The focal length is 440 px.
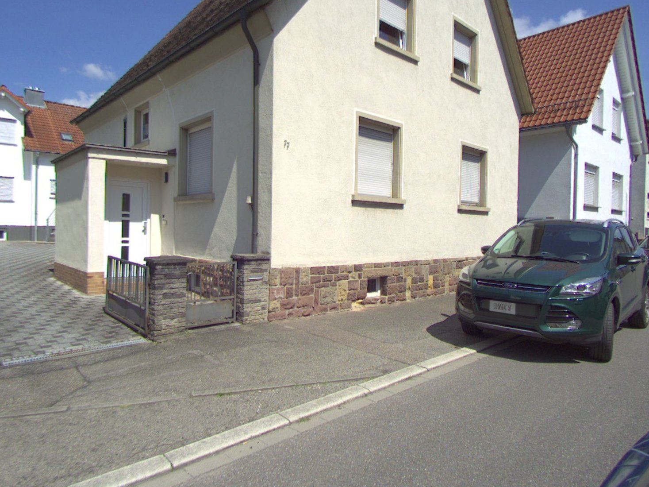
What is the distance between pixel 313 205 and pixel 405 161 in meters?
2.61

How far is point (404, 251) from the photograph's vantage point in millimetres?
8808

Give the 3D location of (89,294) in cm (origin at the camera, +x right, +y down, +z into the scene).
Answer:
(-423, 88, 765)

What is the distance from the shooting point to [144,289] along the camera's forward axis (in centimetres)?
542

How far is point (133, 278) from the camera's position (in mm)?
5695

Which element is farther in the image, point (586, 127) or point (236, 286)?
point (586, 127)

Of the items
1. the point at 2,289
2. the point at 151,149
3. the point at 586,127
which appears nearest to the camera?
the point at 2,289

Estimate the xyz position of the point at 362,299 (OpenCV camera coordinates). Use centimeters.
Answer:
(66, 95, 792)

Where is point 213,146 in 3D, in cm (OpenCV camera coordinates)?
(-198, -165, 763)

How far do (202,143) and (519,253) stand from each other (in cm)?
576

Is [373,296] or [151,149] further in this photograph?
[151,149]

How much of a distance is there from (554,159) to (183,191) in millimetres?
12886

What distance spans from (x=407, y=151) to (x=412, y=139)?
281 mm

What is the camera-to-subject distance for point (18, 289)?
807cm

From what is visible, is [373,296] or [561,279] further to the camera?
[373,296]

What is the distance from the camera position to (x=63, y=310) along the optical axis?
645 cm

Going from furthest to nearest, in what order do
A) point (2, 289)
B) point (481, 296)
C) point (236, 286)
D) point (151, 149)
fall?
1. point (151, 149)
2. point (2, 289)
3. point (236, 286)
4. point (481, 296)

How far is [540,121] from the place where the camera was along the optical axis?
15.5 metres

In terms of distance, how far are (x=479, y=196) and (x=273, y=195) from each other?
21.7ft

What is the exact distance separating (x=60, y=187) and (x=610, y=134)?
19.3 m

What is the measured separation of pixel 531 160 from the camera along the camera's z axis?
16.2 meters

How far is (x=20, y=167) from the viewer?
70.7ft

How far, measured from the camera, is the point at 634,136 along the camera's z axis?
2053cm
